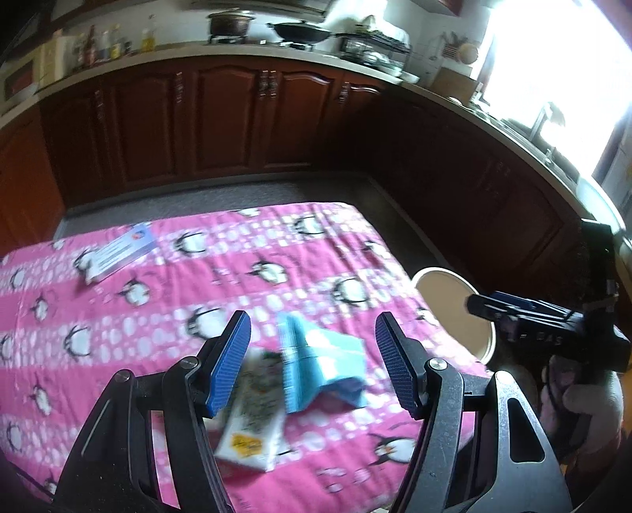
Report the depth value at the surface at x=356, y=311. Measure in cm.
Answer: The depth is 31.1 centimetres.
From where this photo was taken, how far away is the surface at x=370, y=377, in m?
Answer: 0.253 metres.
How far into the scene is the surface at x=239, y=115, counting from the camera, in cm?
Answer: 99.4 centimetres, roughly.
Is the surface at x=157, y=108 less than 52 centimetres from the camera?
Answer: no
